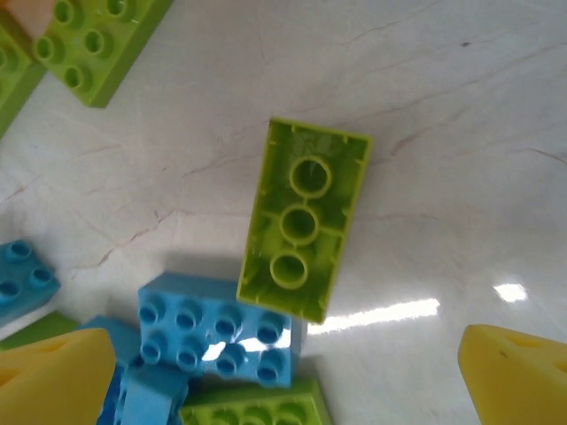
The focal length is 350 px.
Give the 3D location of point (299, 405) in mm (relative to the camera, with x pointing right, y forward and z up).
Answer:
(8, 142, -79)

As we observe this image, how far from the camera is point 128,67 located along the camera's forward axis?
138 mm

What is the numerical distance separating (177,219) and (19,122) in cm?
8.9

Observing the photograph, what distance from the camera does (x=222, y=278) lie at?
0.490 ft

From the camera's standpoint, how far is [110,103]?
0.14 meters

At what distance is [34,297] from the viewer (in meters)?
0.16

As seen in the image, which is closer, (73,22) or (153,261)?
(73,22)

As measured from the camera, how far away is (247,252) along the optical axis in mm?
118

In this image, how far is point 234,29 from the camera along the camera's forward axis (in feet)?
0.41

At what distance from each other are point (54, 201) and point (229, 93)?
0.332 feet

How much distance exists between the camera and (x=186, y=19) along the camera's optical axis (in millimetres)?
130

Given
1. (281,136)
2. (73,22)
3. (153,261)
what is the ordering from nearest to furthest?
(281,136), (73,22), (153,261)

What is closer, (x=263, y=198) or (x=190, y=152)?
(x=263, y=198)

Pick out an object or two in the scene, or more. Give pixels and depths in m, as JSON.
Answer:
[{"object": "blue brick", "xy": [217, 332], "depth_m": 0.128}, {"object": "upside-down lime brick", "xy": [306, 217], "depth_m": 0.117}]

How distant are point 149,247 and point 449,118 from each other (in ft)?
0.43

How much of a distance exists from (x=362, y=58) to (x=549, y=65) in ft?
0.18

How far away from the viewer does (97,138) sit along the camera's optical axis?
150 millimetres

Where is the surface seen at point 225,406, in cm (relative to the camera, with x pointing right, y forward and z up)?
(-2.3, 14.7, -8.2)
